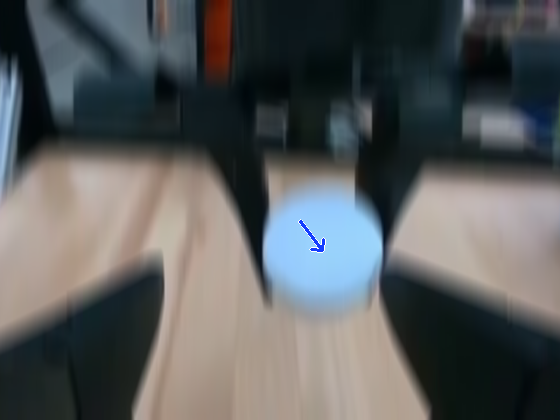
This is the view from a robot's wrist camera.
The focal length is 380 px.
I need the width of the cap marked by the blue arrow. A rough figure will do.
Roughly 3 cm.
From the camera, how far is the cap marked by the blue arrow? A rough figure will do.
Roughly 11 cm.
